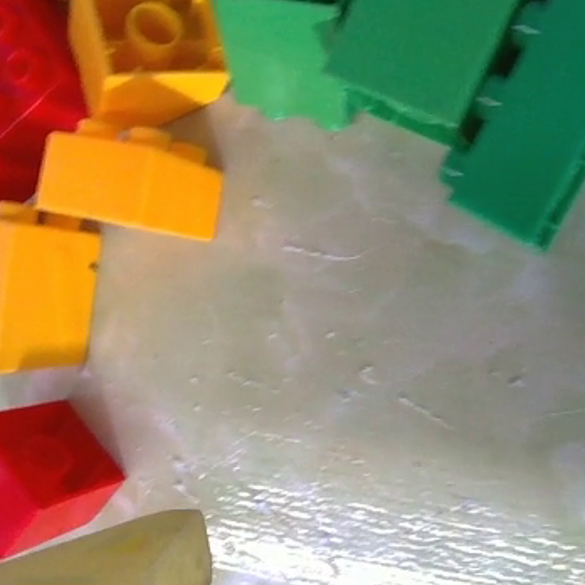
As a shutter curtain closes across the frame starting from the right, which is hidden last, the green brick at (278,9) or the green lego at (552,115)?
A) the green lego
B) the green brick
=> B
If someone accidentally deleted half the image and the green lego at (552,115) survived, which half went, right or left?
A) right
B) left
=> B
